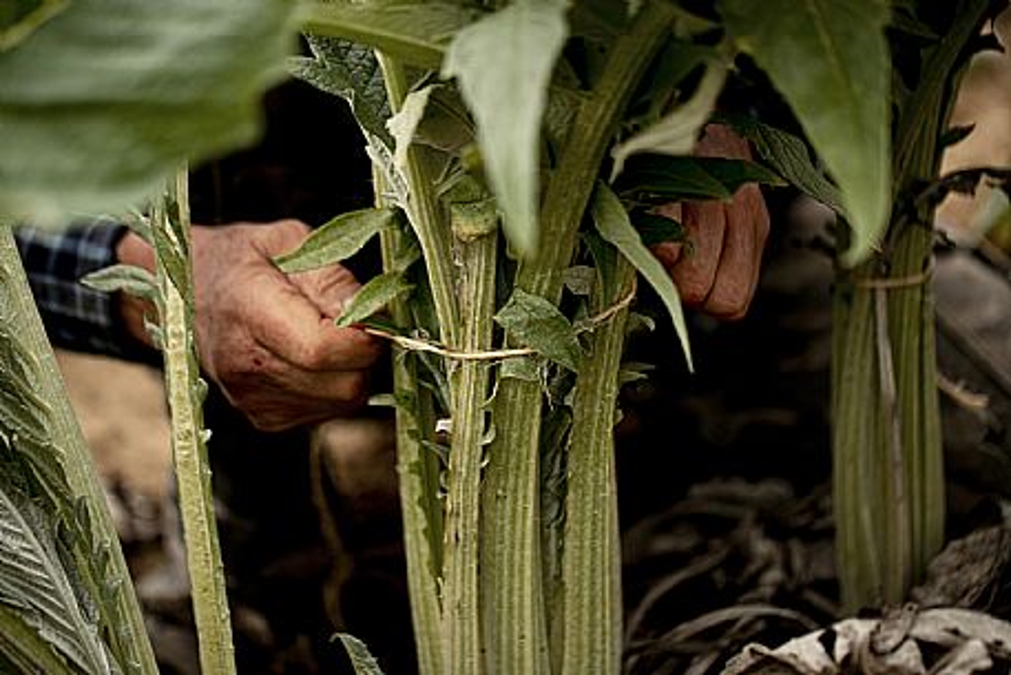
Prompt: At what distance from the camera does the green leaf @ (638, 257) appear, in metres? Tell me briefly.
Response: Depth: 1.42 metres.

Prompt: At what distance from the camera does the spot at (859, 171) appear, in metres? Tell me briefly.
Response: Depth: 1.23 metres.

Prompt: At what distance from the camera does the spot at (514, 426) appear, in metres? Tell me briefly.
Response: Depth: 1.60 metres.

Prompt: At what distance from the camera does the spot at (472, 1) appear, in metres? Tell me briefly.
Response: Depth: 1.41 metres.

